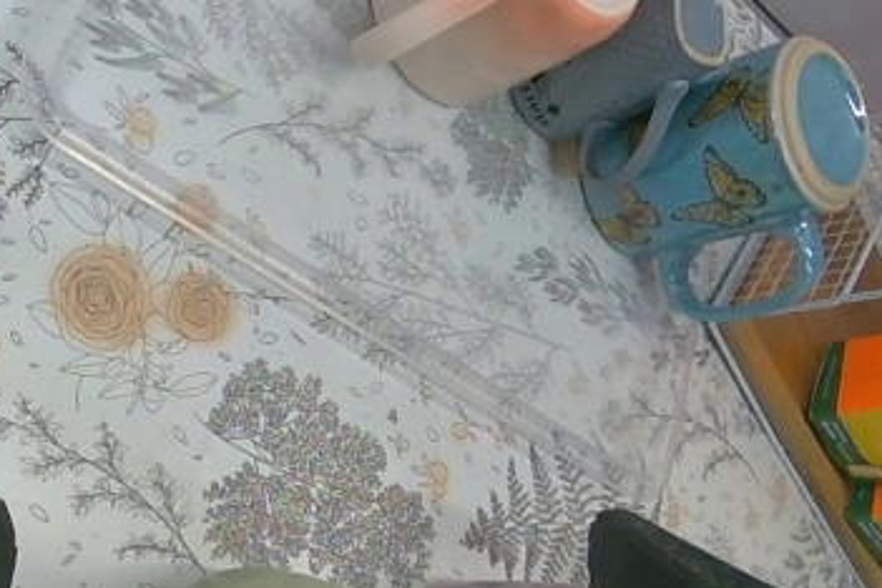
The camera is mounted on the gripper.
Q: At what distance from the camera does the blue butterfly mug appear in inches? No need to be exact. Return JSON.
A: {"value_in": 18}
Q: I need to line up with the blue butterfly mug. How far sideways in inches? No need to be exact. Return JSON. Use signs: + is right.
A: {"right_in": 8}
